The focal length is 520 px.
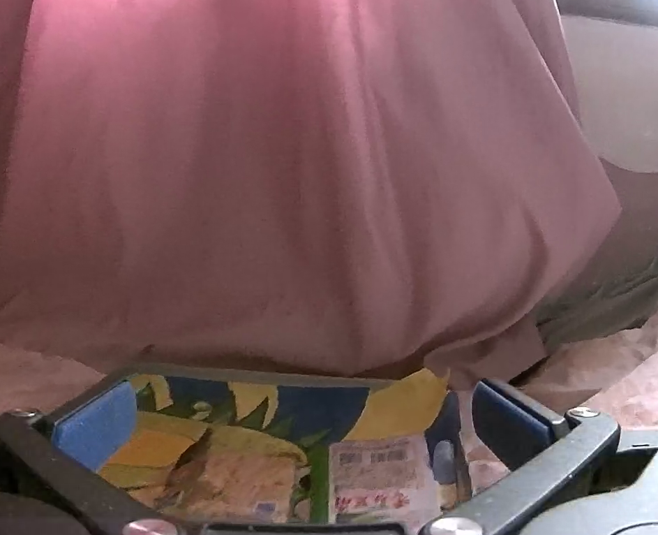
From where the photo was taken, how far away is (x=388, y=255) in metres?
0.59

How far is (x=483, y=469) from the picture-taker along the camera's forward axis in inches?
14.80

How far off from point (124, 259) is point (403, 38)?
494mm

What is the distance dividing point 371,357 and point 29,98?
0.62m

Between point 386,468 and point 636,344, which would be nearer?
point 386,468

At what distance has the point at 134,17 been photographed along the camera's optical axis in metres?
0.67

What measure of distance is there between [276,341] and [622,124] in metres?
0.61

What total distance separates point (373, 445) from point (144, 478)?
0.20 meters

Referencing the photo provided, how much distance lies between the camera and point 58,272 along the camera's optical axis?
74.1 centimetres

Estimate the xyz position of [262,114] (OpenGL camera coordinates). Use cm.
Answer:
(-8.8, 20.5, -67.6)

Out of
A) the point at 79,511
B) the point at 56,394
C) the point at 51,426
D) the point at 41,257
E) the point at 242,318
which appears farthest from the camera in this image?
the point at 41,257

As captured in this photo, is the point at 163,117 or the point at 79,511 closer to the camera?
the point at 79,511

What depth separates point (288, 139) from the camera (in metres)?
0.65

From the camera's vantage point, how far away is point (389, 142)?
58.4 centimetres

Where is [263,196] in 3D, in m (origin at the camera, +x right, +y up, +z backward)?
(-0.087, 0.094, -0.683)

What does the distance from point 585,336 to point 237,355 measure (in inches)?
17.99

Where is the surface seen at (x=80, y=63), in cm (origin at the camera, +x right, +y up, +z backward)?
(-36.3, 30.0, -66.3)

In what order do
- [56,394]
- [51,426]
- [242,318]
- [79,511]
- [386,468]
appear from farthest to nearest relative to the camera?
1. [242,318]
2. [56,394]
3. [386,468]
4. [51,426]
5. [79,511]

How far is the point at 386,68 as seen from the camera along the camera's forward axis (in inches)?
22.85

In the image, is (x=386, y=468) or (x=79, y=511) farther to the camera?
(x=386, y=468)

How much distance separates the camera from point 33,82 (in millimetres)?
663

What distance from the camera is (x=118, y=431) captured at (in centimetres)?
11.3

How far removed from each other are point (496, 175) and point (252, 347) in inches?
14.08
